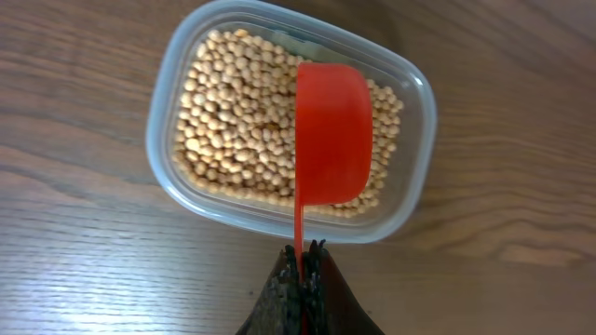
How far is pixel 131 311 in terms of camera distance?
21.8 cm

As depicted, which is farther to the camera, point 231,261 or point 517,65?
point 517,65

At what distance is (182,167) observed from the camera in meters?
0.16

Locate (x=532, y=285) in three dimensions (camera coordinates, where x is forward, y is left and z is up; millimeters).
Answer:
(327, -259, -130)

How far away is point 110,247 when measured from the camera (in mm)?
210

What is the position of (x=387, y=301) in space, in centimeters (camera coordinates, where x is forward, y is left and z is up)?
(27.7, -8.5, -12.5)

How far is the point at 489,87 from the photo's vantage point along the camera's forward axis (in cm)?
29.0

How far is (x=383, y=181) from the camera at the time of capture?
20.6cm

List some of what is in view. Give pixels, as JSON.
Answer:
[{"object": "red scoop", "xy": [332, 130]}, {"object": "clear tub", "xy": [415, 177]}]

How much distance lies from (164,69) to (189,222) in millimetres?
120

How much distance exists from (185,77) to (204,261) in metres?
0.14

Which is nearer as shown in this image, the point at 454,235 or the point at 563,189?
the point at 454,235

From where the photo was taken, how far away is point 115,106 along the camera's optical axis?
0.668 ft

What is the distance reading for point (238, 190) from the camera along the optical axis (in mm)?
174

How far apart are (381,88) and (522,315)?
31.3 cm

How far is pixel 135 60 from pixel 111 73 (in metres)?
0.02

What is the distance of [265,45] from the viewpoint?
0.17 meters

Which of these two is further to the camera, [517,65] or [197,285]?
[517,65]
